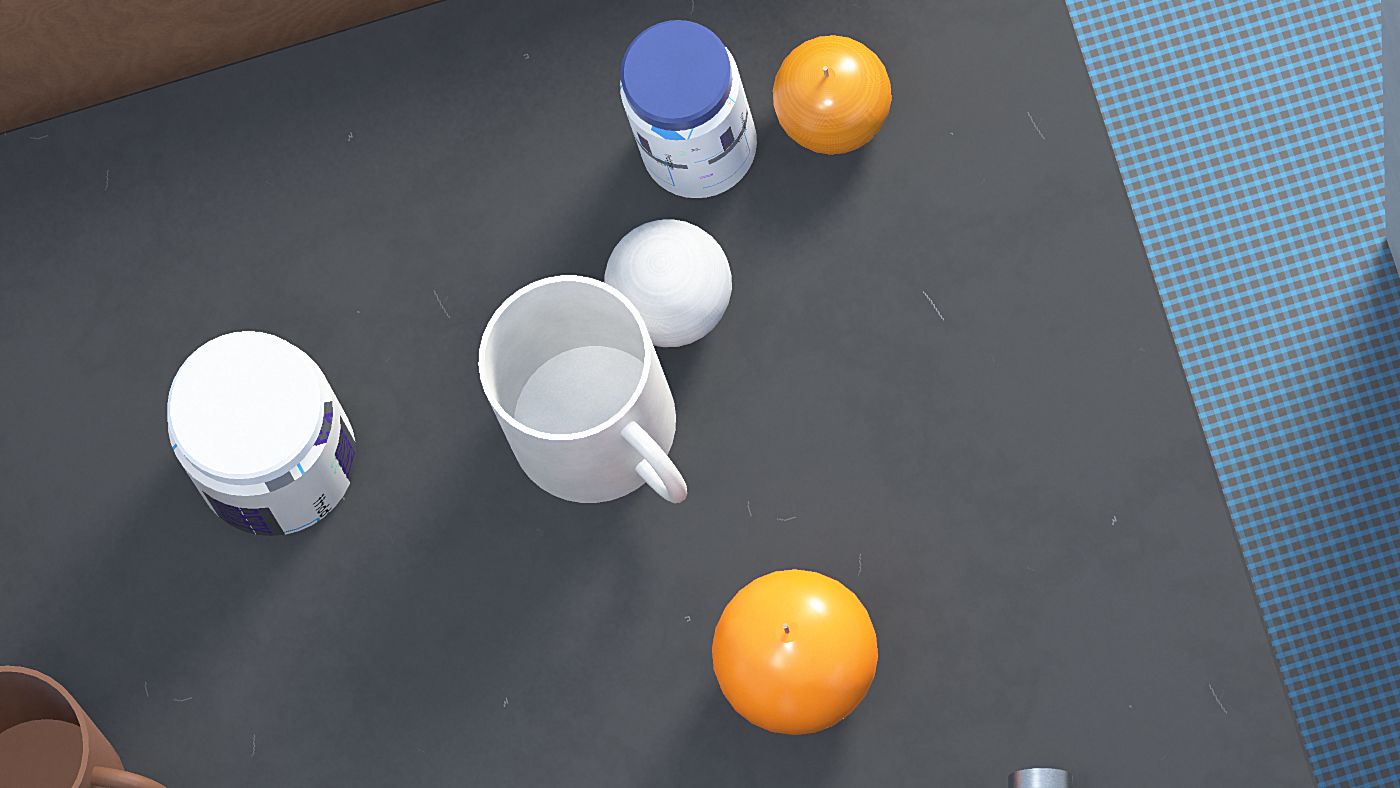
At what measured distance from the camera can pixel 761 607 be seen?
304.5cm

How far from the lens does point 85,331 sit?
3214 millimetres

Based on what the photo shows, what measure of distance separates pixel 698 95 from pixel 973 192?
176mm

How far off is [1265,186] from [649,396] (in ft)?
3.581

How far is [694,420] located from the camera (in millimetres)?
3159

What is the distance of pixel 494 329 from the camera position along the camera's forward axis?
307.8cm

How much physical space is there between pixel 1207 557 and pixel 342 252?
491 mm

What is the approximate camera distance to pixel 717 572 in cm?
313.2

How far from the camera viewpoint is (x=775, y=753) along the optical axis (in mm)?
3098

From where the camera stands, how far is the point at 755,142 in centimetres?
319.2

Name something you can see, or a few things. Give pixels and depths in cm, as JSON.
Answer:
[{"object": "mug", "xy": [580, 391], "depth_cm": 316.7}]

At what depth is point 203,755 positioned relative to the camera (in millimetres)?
3133

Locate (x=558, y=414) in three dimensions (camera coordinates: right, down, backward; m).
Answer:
(-0.074, 0.011, -3.165)

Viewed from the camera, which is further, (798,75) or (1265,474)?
(1265,474)

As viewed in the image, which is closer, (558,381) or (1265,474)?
(558,381)

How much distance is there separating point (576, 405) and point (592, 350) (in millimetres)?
31

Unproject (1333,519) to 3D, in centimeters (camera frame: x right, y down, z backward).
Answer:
(42.0, 8.3, -399.7)
